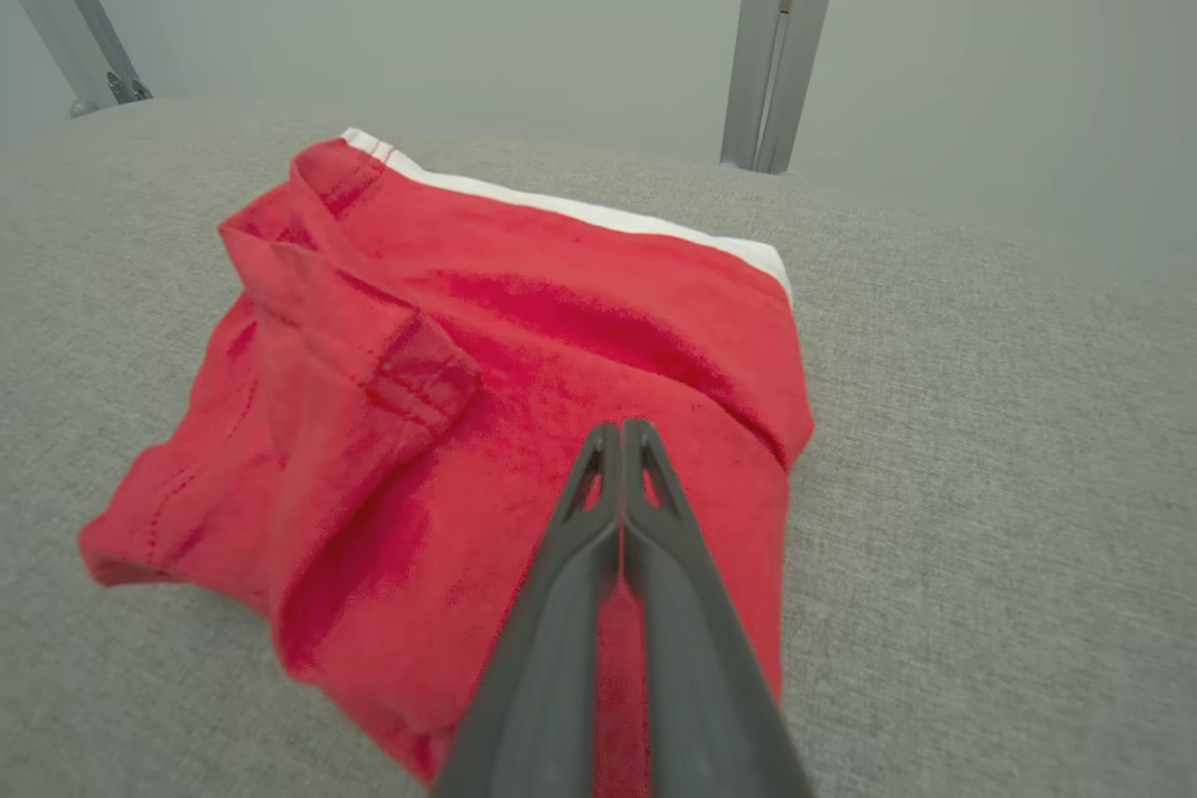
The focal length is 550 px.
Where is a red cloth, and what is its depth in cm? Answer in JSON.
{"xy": [521, 348], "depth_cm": 13.0}
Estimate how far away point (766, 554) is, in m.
0.119
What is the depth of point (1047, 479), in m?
0.162
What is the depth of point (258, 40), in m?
0.741
